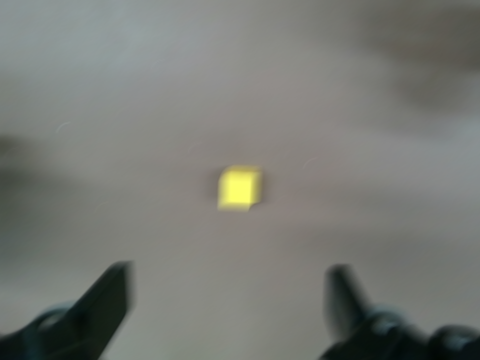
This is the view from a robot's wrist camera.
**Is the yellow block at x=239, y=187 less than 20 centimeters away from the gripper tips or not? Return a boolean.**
false

